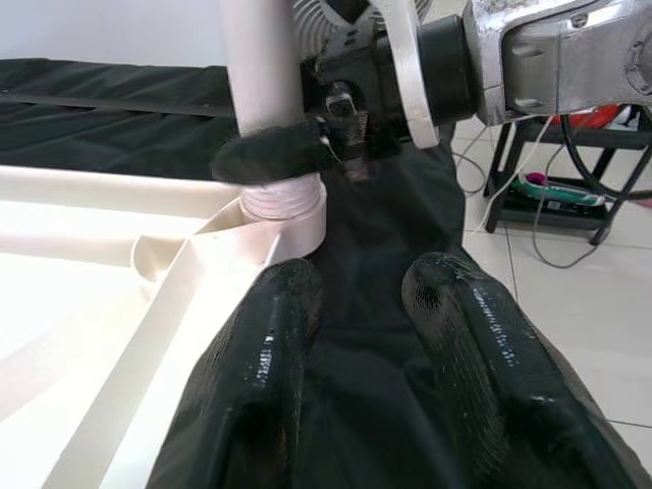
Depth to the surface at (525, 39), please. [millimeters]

162

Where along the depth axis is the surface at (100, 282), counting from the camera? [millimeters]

267

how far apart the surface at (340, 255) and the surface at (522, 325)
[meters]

0.222

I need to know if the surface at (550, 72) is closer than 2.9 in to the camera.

No.

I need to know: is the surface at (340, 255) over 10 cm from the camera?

Yes.

